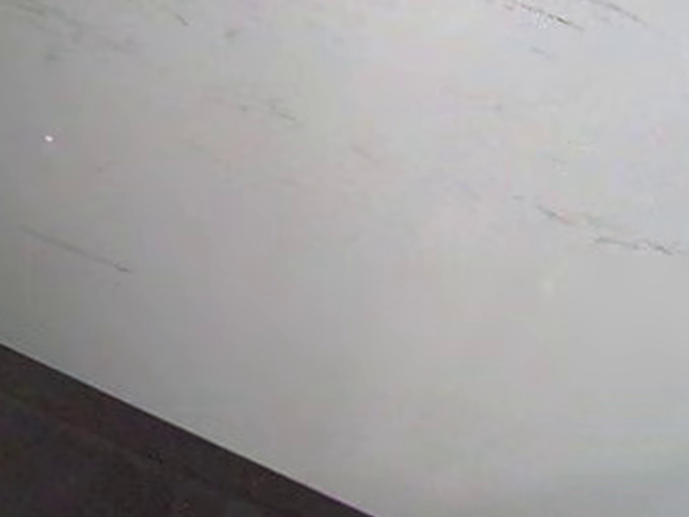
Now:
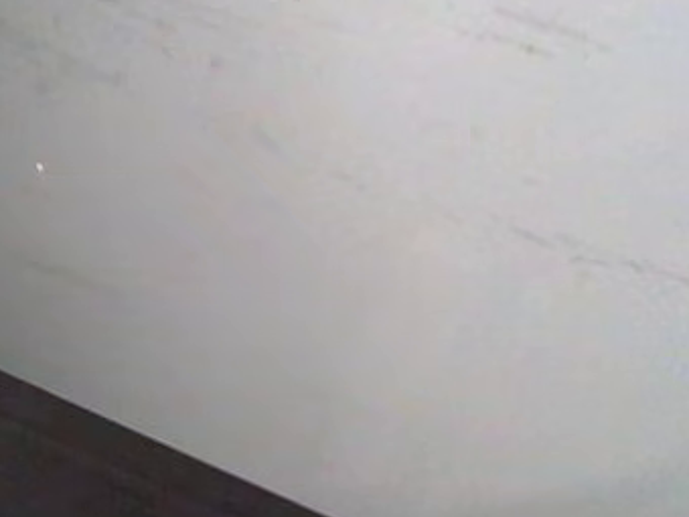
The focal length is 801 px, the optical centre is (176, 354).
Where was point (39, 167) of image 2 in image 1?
[48, 138]
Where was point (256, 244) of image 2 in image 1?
[269, 221]
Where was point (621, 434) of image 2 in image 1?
[640, 423]
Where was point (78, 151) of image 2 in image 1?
[87, 122]
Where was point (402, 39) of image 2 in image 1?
[426, 9]
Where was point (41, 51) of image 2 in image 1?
[51, 18]
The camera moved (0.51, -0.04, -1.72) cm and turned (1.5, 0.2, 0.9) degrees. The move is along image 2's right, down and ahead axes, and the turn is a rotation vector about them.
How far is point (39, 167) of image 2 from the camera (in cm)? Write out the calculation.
Same point in image 1: (48, 138)
Lens distortion: small
Without the rotation = (48, 138) rotated by (-1.5, -0.2, -0.9) degrees = (43, 162)
Parallax in y = 162 − 167 = -5 px, too small to triangulate
Depth ≈ 74.2 cm
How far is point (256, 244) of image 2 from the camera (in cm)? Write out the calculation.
Same point in image 1: (269, 221)
Lens distortion: small
Without the rotation = (269, 221) rotated by (-1.5, -0.2, -0.9) degrees = (264, 241)
Parallax in x = 264 − 256 = 8 px, too small to triangulate
Depth ≈ 70.5 cm
